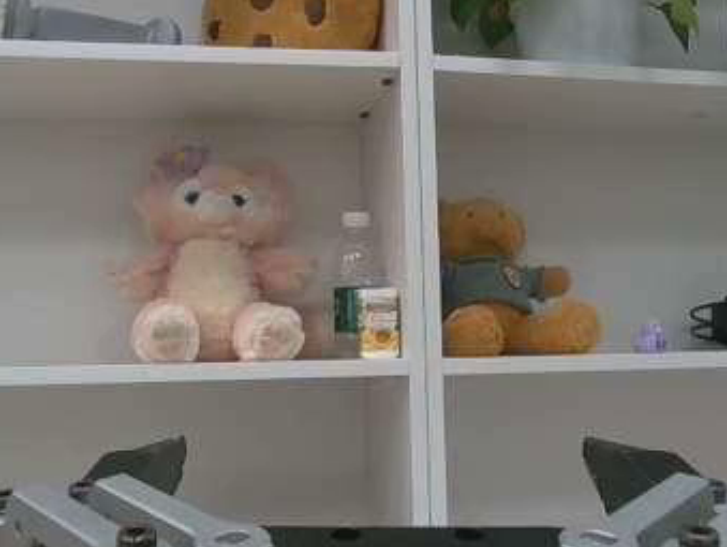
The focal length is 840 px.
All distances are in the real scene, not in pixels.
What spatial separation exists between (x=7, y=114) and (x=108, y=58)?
0.264m

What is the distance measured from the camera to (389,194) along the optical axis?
1023mm

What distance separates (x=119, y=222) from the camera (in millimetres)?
1110

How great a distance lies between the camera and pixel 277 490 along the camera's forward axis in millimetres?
1120

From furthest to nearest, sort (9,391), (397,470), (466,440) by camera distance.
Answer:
1. (466,440)
2. (9,391)
3. (397,470)

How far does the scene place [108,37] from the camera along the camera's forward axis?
96.0 cm

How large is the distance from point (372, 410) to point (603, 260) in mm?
417

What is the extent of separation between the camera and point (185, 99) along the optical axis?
3.403ft

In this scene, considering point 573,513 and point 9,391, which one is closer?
point 9,391

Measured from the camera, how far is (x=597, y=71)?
1.005 meters

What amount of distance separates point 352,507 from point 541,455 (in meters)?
0.279

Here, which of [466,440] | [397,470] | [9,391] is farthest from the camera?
[466,440]

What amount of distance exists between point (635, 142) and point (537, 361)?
1.574 ft

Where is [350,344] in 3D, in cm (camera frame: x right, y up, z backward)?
(-1.6, -8.5, -101.6)

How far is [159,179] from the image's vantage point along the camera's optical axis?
1049 mm

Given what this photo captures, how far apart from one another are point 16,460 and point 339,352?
0.437m

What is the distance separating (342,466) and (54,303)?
438 mm

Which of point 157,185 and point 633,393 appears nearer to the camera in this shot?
point 157,185

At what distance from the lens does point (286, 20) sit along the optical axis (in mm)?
1026

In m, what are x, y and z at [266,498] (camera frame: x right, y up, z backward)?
(-0.128, -0.299, -1.117)

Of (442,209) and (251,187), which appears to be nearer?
(251,187)

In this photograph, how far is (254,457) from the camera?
1.118 meters

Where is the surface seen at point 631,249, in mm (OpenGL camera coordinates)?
(398, 35, -1253)
